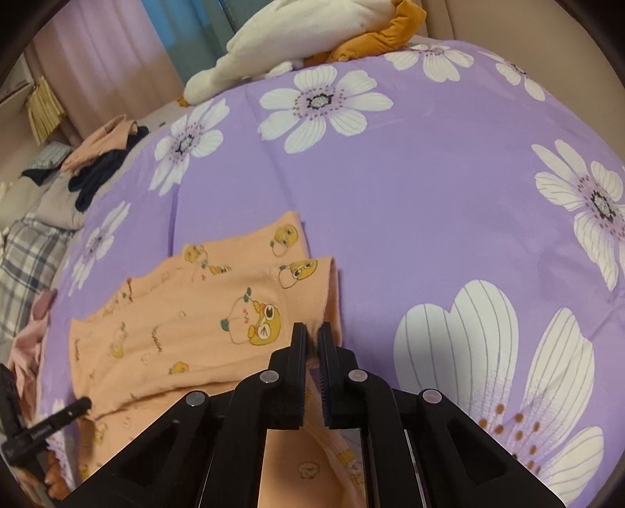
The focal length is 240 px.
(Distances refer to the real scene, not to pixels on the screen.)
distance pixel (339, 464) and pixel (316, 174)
264 mm
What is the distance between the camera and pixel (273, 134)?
333 mm
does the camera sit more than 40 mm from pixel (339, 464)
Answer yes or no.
Yes
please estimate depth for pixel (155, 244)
287 mm
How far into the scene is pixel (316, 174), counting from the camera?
256 mm
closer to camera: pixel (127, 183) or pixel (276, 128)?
Pixel (276, 128)
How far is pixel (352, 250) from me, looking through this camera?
185 mm
